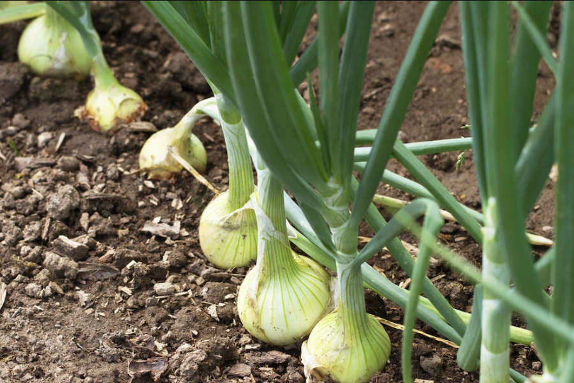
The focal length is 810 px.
(1) nearer the camera? pixel (191, 321) or pixel (76, 69)
Reply in plain English.
Solution: The nearer one is pixel (191, 321).
(2) Which of these two is further from the camera: pixel (173, 217), the onion neck at (236, 154)? Reply in plain English.
Solution: My answer is pixel (173, 217).
(3) Pixel (136, 262) — depth? In m, please. Reply in plain English.
Solution: About 0.751 m from the camera.
(4) Pixel (76, 69) from the onion neck at (236, 154), distance? In m, please. Reply in plain English.
Solution: Around 0.374 m.
(5) Quick check: how far is pixel (191, 321) from pixel (173, 217)? In m, please. Reply in plain English.
Solution: That's roughly 0.159 m.
